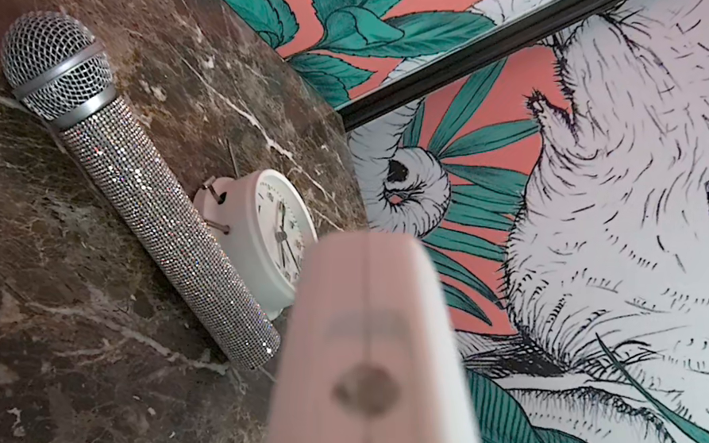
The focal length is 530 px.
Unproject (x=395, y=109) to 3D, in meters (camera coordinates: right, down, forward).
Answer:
(0.070, -0.172, 0.936)

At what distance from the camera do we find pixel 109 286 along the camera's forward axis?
312 millimetres

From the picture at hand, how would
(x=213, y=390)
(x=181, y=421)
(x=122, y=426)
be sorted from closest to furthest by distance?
(x=122, y=426) < (x=181, y=421) < (x=213, y=390)

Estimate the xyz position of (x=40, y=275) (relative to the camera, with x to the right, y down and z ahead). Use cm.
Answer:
(-15.8, 2.7, 27.2)

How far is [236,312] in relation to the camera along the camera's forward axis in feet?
1.182

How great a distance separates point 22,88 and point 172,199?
0.291 ft

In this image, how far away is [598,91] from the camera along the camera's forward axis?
2.688 feet

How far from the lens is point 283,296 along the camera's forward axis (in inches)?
15.90

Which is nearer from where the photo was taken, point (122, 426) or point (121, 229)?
point (122, 426)

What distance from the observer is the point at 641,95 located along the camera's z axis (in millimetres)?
794

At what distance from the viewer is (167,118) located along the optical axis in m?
0.430

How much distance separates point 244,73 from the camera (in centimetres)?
59.8

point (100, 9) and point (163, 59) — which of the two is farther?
point (163, 59)

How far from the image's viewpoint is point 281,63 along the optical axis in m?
0.712

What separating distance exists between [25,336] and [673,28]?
877 mm

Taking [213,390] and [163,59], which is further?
[163,59]

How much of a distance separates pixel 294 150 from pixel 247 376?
0.313 m

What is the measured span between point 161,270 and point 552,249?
24.00 inches

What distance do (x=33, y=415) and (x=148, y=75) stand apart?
0.262m

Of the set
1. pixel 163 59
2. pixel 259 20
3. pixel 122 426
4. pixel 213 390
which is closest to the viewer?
pixel 122 426

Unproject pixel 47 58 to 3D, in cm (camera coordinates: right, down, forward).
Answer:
(-15.1, -7.3, 27.8)

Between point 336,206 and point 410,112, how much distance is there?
284 millimetres

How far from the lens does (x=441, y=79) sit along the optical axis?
2.966 ft
